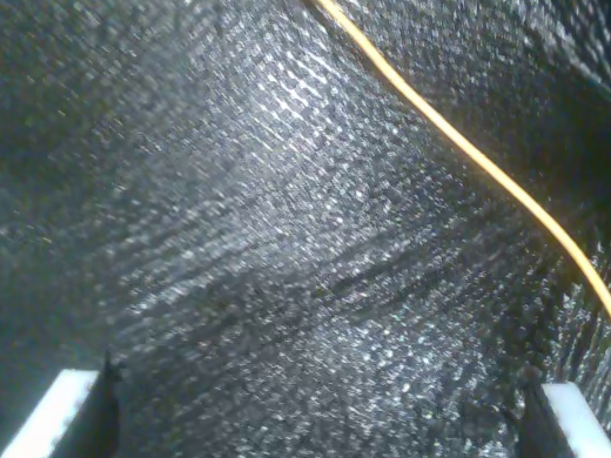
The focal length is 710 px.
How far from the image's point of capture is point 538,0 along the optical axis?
1.465 feet

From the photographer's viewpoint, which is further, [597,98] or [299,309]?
[597,98]

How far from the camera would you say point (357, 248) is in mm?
413

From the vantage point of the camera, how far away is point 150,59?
435mm

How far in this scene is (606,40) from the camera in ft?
1.457

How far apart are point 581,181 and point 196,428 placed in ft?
0.863

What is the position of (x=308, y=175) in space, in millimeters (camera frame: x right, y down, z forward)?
(2, -32, 423)

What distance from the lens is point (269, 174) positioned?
422 millimetres

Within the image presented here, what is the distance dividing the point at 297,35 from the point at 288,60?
0.017 meters

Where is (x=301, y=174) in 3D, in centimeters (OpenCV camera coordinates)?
(-0.2, -3.2, 42.3)

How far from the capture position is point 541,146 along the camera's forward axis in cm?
42.9

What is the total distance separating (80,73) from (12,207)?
8.9cm

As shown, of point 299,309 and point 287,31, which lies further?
point 287,31

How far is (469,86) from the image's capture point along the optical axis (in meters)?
0.436

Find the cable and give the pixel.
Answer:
[476, 155]

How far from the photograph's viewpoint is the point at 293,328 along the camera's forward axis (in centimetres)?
40.2

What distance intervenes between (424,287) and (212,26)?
0.204 m
